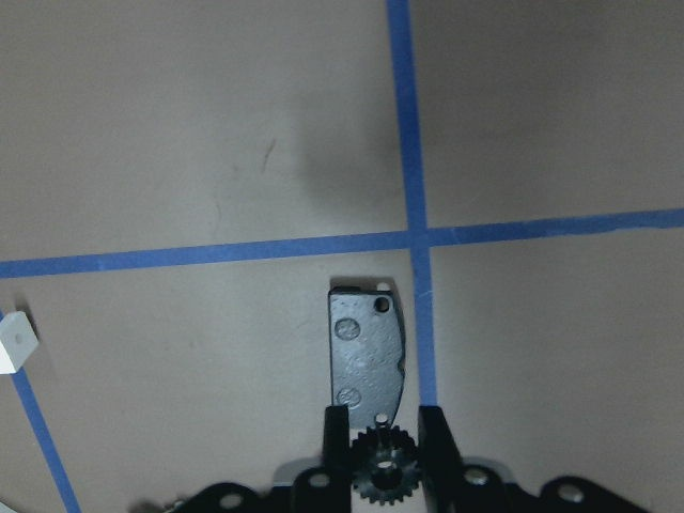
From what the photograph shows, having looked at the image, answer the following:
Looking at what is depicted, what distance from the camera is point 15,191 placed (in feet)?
0.772

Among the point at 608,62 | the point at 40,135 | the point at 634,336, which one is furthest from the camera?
the point at 634,336

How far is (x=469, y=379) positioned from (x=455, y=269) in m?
0.064

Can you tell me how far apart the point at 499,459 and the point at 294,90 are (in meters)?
0.227

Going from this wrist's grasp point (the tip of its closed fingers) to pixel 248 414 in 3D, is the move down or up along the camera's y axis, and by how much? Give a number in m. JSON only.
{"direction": "down", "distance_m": 0.030}

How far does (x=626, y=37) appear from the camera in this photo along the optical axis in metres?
0.202

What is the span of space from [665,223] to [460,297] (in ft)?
0.330

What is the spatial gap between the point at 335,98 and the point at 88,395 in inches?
8.34

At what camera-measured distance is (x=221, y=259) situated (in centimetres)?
24.3

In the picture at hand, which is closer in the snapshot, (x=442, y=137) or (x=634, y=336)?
(x=442, y=137)

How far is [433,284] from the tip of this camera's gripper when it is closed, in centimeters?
9.8

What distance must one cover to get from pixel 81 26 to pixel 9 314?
0.149 metres

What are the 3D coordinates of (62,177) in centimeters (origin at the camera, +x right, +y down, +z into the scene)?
(-13.4, -3.7, 23.2)

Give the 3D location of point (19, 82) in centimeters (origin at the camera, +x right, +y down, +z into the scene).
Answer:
(-14.5, -7.7, 21.8)

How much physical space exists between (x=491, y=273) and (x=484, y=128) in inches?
2.73

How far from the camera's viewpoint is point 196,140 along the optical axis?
0.719ft

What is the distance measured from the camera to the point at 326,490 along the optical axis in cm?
11.0

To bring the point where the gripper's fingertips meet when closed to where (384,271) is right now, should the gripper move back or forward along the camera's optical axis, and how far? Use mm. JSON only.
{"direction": "forward", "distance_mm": 81}

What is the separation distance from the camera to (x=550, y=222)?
0.232 meters

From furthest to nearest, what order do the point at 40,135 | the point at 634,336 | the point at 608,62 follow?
the point at 634,336, the point at 40,135, the point at 608,62

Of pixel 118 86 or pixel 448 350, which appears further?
pixel 448 350

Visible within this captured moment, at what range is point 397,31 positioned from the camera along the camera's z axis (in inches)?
8.03

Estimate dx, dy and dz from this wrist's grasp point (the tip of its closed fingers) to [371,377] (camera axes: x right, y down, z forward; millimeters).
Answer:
(1, 4, 93)

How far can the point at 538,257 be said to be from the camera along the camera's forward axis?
0.238 metres

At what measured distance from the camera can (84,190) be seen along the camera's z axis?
23.3 centimetres

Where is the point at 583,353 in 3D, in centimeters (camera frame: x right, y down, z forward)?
(12.1, 5.0, 25.3)

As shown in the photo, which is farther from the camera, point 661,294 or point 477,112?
point 661,294
